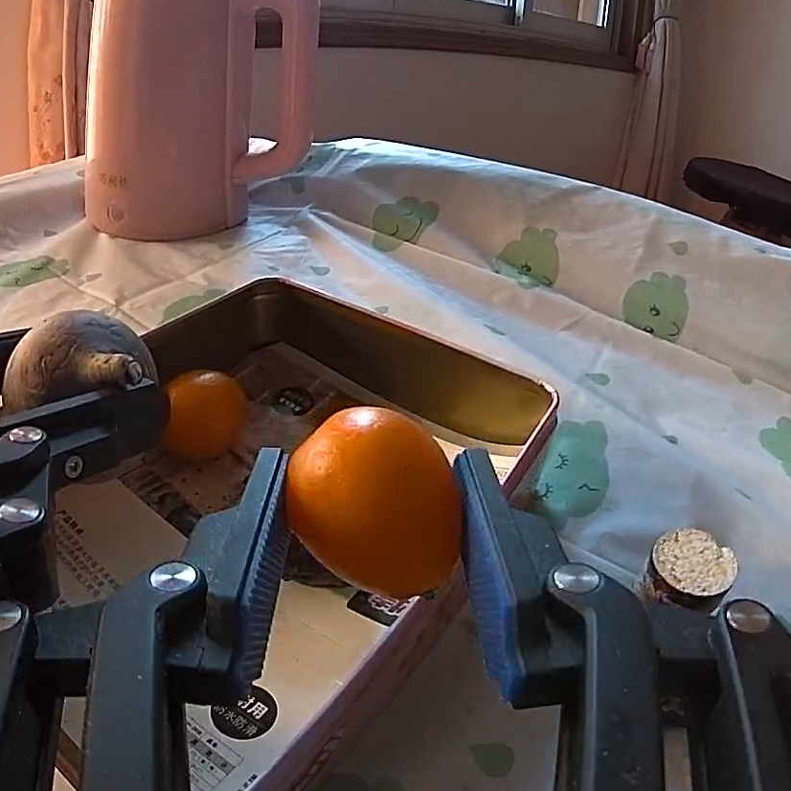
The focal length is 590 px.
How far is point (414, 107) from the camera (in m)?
1.47
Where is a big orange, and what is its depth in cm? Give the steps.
Location: (209, 402)
Endpoints: (201, 460), (207, 369)
Apparent size = √((207 − 201)² + (460 − 369)²) = 91 px
Real size ≈ 3.6 cm
Distance = focal length × real size / apparent size = 590 × 3.6 / 91 = 23.3 cm
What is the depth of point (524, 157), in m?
1.82
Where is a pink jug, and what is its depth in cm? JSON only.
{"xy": [171, 160], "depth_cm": 40.0}
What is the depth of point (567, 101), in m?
1.84
